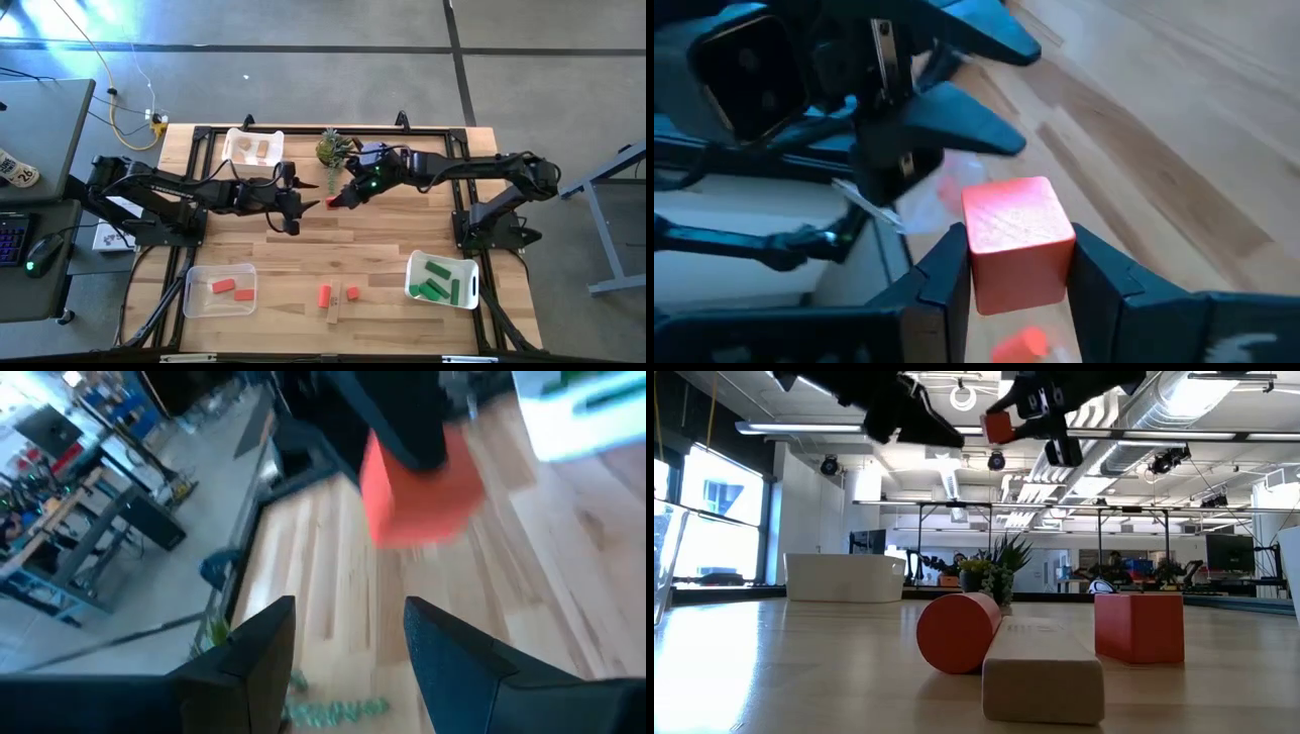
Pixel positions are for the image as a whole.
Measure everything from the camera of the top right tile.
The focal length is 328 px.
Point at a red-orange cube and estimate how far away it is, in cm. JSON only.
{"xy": [1015, 237], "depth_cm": 9.0}
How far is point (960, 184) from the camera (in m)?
0.45
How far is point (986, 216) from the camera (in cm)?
9.7
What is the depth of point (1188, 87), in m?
0.28
